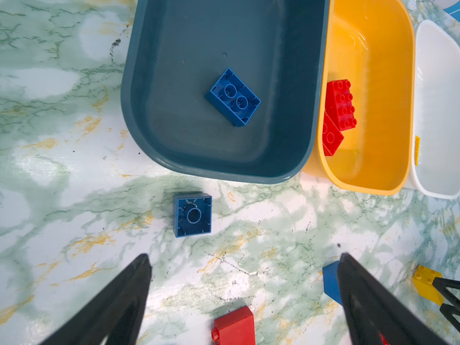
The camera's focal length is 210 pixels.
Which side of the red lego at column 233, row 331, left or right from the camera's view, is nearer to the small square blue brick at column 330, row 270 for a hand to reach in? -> right
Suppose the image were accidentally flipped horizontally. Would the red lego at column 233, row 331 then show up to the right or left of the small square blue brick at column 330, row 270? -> right
